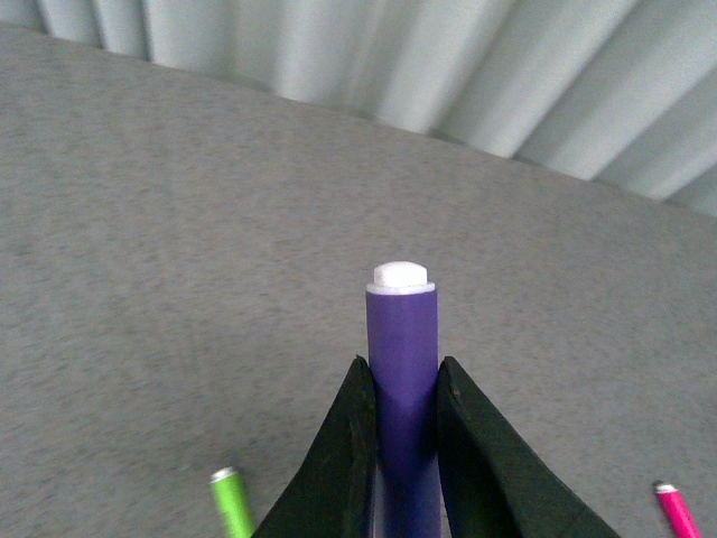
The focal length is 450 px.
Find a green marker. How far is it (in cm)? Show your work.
Pixel: (227, 487)
Edges: (218, 507), (245, 500)
Span in the image = √((245 - 218)² + (507 - 500)²) = 28 px
Physical span ≈ 1.7 cm
Distance = focal length · physical span / span in the image = 450 · 1.7 / 28 = 27.3 cm
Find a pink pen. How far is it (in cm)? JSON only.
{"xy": [670, 499], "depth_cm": 37.9}
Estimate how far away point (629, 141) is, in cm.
51.4
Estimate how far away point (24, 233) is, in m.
0.336
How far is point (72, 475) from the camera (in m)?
0.271
